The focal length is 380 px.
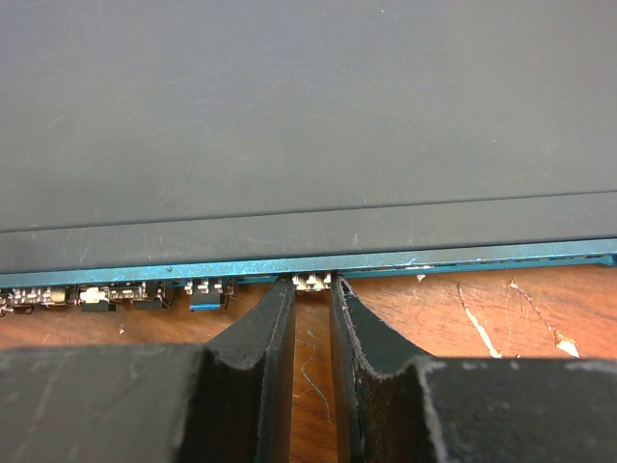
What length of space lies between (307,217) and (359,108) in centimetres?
4.5

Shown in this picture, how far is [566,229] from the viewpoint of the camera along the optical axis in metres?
0.125

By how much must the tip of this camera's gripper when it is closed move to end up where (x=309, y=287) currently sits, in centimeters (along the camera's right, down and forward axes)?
(-0.1, 0.0, -1.5)

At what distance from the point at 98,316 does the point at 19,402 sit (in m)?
0.162

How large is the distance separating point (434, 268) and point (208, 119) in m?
0.098

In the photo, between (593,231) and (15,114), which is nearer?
(593,231)

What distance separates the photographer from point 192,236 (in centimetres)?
13.2

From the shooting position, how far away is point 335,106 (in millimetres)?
139

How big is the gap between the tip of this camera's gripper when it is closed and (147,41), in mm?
119

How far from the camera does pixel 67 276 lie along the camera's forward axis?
0.438ft

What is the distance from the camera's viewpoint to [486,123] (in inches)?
5.32

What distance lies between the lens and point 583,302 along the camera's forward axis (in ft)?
0.515

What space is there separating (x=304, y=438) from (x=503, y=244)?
107mm

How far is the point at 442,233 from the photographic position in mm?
126

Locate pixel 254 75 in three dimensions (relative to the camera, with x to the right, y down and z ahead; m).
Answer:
(-0.023, -0.062, 0.144)

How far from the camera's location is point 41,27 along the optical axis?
160 mm

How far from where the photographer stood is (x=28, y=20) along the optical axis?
0.163 m

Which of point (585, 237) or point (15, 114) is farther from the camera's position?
point (15, 114)

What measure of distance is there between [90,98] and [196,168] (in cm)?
5.5

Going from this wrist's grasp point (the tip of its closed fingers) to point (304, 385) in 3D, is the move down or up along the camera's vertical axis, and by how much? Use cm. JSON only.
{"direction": "down", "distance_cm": 4.4}

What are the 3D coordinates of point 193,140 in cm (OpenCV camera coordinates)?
(-4.5, -3.6, 14.0)

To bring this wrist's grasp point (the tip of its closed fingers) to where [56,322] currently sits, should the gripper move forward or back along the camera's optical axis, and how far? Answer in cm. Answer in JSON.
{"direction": "forward", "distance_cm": 2.4}

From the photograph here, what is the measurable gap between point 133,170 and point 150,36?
2.35 inches

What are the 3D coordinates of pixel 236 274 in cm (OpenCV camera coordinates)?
(-2.7, 1.3, 13.0)

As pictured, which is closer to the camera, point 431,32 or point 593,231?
point 593,231
